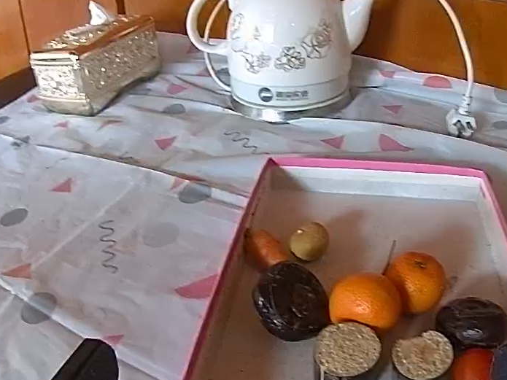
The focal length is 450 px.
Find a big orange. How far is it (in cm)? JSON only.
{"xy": [365, 296], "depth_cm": 23.7}
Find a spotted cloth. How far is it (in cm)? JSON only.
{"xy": [25, 233], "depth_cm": 34.5}
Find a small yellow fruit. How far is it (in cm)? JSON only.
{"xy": [308, 241], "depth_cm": 30.1}
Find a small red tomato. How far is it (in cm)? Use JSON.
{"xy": [471, 369], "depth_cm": 21.1}
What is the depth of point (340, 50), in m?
0.485
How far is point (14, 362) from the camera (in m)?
0.235
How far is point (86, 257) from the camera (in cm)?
32.1
